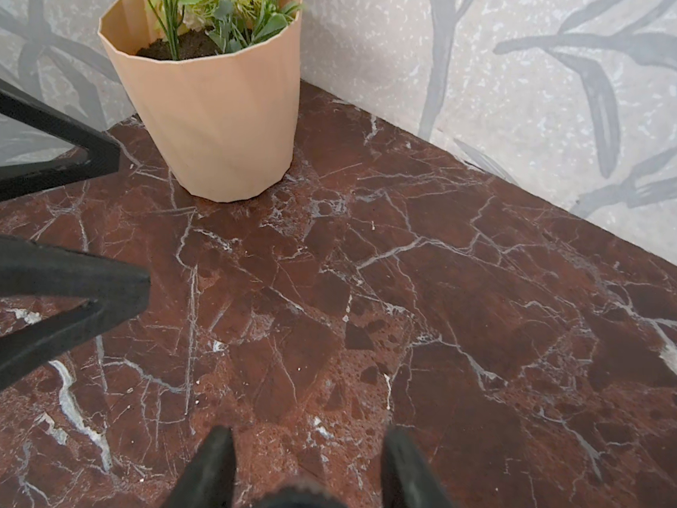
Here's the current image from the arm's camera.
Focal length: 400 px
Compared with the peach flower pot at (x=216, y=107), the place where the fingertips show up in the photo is lower.
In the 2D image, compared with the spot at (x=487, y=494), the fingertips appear higher.
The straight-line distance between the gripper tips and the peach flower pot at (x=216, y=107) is 312 mm.
